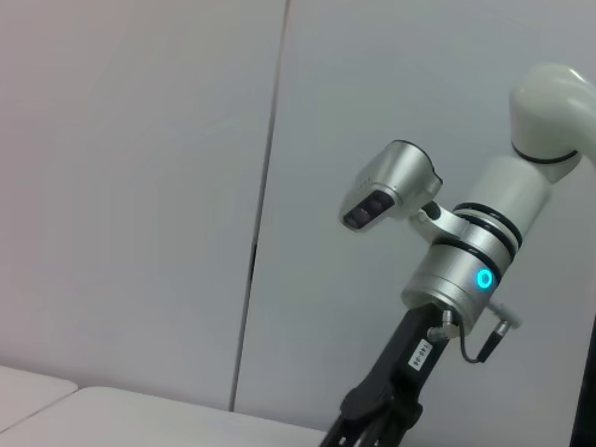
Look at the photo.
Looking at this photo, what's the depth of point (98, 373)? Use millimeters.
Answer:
890 millimeters
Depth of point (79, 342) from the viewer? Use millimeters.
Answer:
893 millimeters
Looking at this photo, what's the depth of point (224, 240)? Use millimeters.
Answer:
849 millimeters
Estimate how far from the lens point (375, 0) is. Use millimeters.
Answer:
797 millimeters
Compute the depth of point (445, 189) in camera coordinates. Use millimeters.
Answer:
797 millimeters
